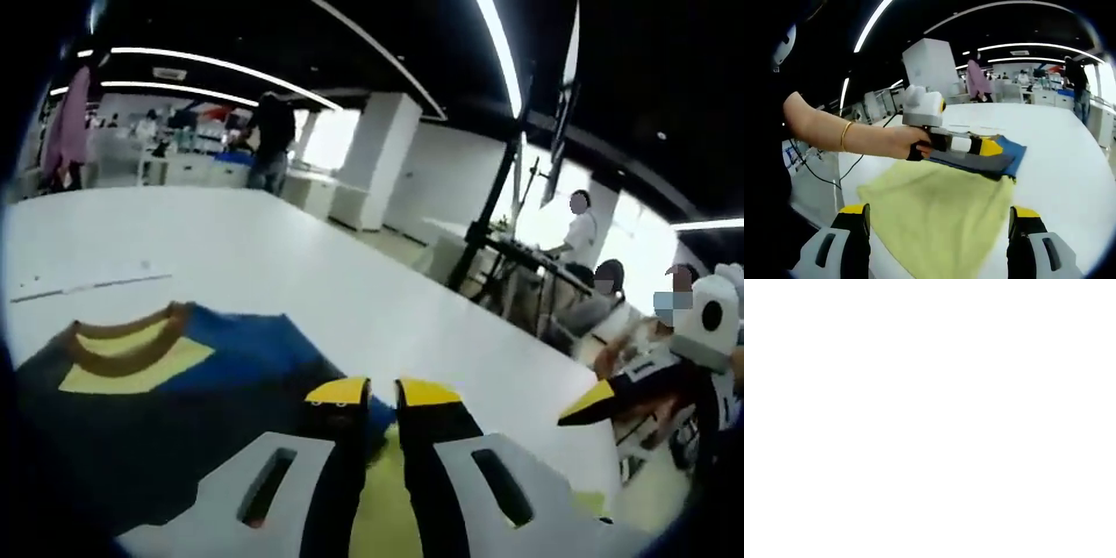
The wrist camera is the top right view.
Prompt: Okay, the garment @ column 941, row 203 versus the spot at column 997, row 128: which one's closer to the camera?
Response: The garment @ column 941, row 203.

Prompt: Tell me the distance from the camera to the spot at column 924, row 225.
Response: 181 mm.

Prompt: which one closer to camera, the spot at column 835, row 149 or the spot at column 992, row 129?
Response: The spot at column 835, row 149.

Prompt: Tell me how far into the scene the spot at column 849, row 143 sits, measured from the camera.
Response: 187 mm.

